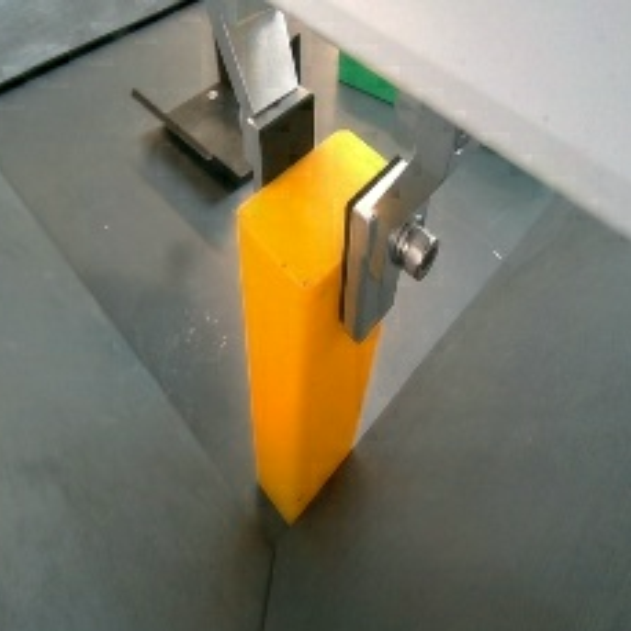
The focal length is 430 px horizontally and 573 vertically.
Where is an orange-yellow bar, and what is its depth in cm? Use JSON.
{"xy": [307, 378], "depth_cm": 14.9}
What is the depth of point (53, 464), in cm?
18.3
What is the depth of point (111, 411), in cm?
22.9
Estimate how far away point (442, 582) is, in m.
0.139
